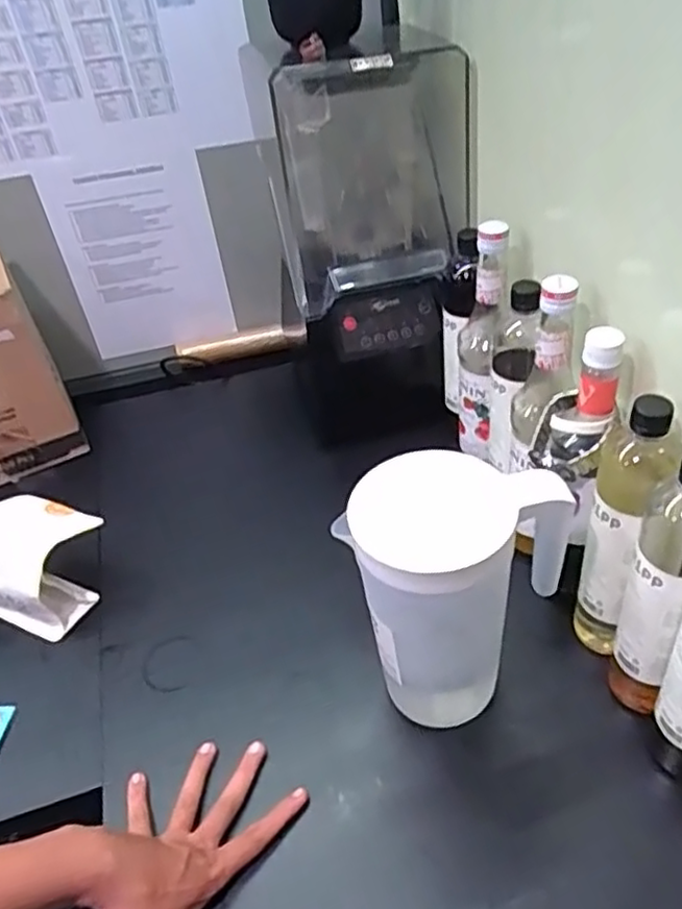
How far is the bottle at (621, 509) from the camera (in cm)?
62.0
